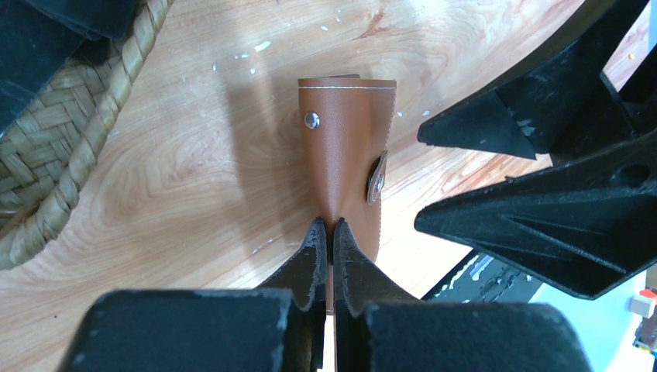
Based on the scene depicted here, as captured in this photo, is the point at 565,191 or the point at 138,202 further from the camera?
the point at 138,202

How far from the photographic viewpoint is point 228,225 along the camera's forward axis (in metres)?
0.168

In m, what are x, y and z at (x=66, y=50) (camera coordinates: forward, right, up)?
(0.116, -0.094, 0.048)

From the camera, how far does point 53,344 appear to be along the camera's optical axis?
13.4 cm

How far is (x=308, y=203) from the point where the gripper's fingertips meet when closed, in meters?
0.047

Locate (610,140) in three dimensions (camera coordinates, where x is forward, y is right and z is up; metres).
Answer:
(0.149, 0.124, 0.022)

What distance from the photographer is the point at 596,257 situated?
0.127 meters

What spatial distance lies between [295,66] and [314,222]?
87mm

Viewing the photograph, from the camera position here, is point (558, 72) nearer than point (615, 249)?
No

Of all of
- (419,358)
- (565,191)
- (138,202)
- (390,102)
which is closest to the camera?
(419,358)

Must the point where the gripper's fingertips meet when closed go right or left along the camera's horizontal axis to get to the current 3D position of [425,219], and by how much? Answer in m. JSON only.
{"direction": "right", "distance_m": 0.042}

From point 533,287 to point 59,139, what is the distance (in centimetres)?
43.6

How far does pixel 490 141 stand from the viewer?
7.59 inches

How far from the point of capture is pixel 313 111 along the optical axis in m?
0.128

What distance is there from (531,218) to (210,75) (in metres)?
0.151

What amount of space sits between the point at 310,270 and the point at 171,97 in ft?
0.342

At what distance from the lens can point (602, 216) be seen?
0.406 feet

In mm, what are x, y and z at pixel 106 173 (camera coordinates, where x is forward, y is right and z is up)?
(135, -93, 6)

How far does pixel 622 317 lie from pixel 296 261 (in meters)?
0.838

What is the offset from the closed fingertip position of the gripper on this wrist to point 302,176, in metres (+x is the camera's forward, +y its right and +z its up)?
(0.039, -0.017, 0.025)

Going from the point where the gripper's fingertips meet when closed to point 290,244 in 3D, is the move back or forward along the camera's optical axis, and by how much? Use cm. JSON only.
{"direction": "forward", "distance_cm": 4.2}

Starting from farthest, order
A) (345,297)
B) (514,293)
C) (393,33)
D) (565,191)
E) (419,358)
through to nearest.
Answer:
(514,293) > (393,33) > (565,191) > (345,297) > (419,358)

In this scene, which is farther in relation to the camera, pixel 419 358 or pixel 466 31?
pixel 466 31

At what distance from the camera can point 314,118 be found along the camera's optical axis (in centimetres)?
12.8

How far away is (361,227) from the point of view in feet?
0.548

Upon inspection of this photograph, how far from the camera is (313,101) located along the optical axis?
0.127 metres

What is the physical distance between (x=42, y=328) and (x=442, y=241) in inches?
9.80
